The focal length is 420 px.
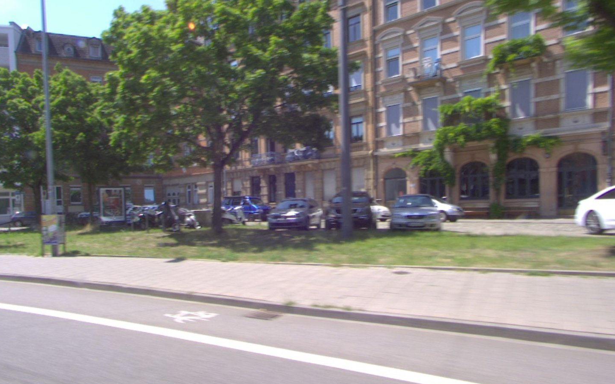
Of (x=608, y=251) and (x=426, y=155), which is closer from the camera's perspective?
(x=608, y=251)

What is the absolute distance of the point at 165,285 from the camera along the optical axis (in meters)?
8.04

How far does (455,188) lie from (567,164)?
5858 millimetres

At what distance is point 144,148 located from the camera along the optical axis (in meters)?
17.6

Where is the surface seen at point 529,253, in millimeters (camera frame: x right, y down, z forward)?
(4659, 1250, 8962)

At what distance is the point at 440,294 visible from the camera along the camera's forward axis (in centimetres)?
655

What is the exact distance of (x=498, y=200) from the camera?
2470cm

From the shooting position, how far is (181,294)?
7419mm

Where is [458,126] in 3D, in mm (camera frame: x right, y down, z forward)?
(9142, -3807, 26169)

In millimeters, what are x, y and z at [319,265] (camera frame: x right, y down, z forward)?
(271, 1606, 9443)

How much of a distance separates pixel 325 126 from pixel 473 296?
34.0ft

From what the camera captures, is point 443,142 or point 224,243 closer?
point 224,243

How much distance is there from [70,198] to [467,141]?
37983 millimetres

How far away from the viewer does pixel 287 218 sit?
17.1m

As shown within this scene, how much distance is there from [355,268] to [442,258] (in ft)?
6.32

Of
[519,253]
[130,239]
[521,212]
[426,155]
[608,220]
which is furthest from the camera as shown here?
[426,155]

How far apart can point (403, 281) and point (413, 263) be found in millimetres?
1555

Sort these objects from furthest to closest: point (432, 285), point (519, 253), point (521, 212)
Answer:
point (521, 212), point (519, 253), point (432, 285)

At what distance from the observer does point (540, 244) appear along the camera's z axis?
33.2 ft

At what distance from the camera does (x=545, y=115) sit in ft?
76.8

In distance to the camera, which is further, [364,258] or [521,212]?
[521,212]

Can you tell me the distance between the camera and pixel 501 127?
78.5ft

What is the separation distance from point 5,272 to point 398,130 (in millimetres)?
23920
